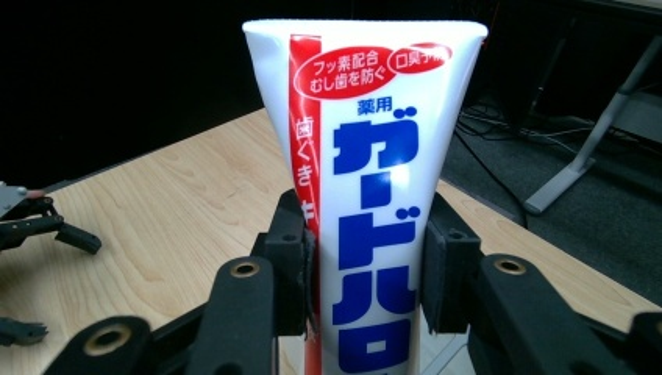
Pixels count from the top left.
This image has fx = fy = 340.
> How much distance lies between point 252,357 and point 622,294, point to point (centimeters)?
roughly 42.5 centimeters
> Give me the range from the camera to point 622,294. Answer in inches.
roughly 13.2 inches
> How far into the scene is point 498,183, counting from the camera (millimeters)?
roughly 1483 millimeters
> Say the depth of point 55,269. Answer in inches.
roughly 13.7 inches
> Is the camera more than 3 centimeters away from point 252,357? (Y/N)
Y
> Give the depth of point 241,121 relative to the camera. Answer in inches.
roughly 21.8 inches
